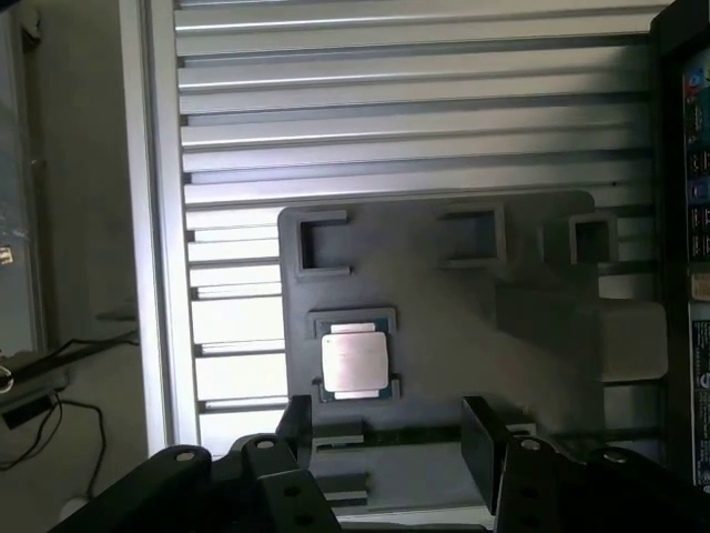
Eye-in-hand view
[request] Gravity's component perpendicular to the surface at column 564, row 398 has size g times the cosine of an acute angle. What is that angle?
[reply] 1°
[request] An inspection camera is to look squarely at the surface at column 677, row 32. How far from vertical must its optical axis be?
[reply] 90°
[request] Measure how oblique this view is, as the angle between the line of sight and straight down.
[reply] 1°
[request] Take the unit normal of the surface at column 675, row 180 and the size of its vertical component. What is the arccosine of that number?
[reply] 14°
